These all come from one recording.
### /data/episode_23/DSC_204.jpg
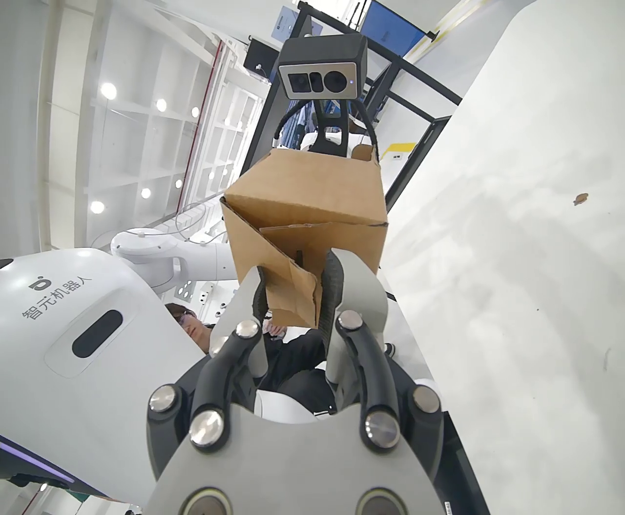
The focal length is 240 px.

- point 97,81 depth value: 2.48 m
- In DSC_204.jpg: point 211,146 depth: 4.78 m
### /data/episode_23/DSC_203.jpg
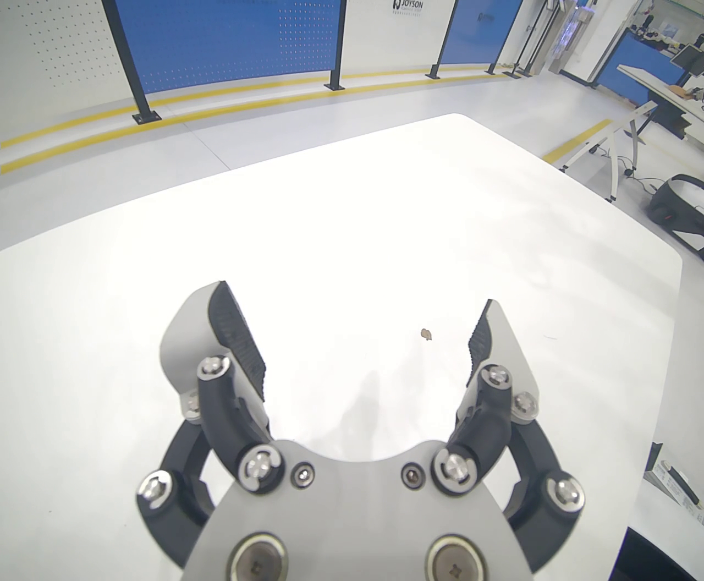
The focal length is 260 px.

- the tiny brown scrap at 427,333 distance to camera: 0.27 m
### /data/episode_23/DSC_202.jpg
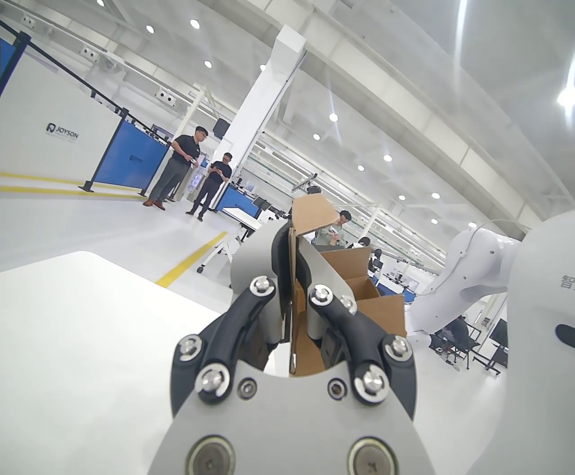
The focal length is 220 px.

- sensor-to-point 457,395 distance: 2.79 m
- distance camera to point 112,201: 2.76 m
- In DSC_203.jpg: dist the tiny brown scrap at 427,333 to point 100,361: 0.29 m
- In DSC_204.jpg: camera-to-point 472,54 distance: 1.94 m
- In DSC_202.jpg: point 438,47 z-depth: 2.25 m
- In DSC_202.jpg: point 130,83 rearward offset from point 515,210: 0.79 m
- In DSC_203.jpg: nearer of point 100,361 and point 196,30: point 100,361
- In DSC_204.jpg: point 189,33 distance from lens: 3.25 m
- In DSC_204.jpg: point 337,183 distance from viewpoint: 0.14 m
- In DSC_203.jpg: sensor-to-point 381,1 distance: 1.83 m
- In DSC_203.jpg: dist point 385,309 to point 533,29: 5.15 m
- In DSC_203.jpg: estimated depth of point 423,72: 2.61 m
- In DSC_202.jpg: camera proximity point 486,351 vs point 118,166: point 118,166
